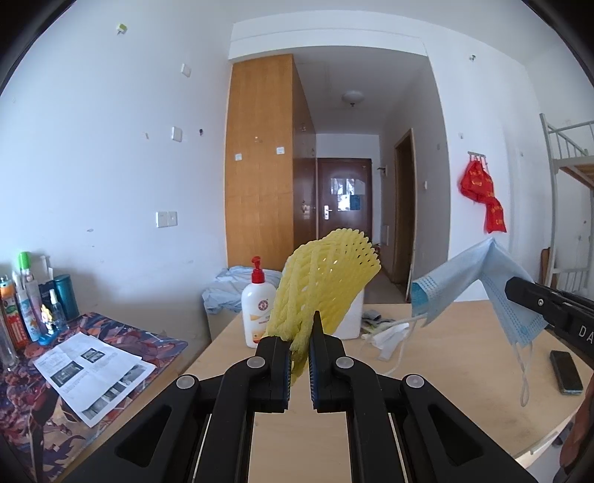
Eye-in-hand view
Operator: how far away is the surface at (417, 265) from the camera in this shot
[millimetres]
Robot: I'd estimate 2204 mm.
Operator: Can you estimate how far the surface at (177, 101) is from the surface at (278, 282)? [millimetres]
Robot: Somewhere around 1425 mm.
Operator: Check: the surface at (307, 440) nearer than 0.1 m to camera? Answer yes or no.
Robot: no
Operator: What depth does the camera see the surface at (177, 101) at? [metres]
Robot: 1.00 m from the camera.
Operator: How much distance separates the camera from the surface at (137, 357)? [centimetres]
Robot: Somewhere near 36 cm.
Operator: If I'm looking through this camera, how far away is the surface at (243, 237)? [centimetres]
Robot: Somewhere near 184 cm.
